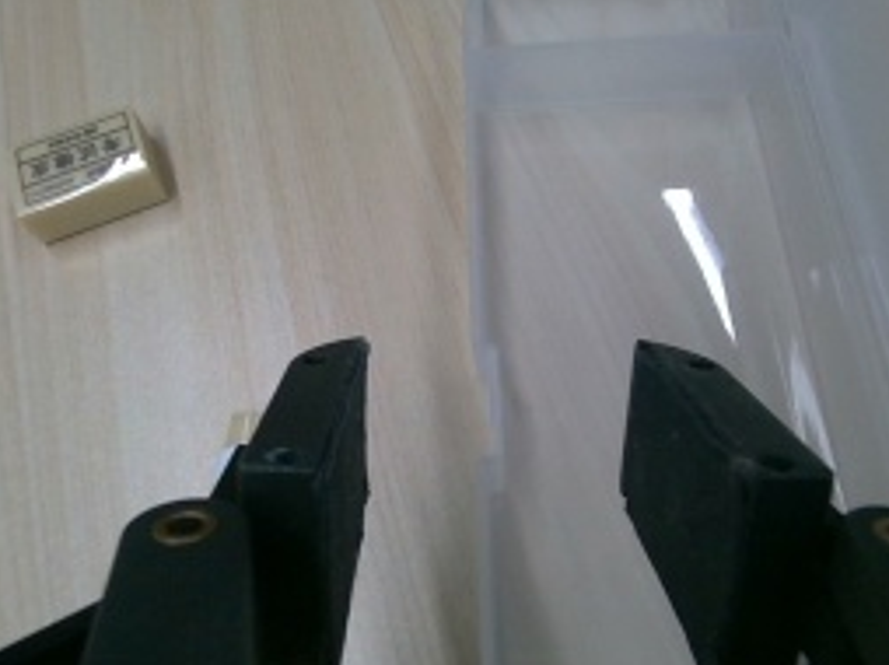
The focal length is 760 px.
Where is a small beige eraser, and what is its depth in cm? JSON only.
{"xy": [92, 173], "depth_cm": 17.5}
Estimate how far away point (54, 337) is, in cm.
17.1
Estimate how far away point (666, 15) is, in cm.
19.8
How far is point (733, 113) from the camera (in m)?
0.183
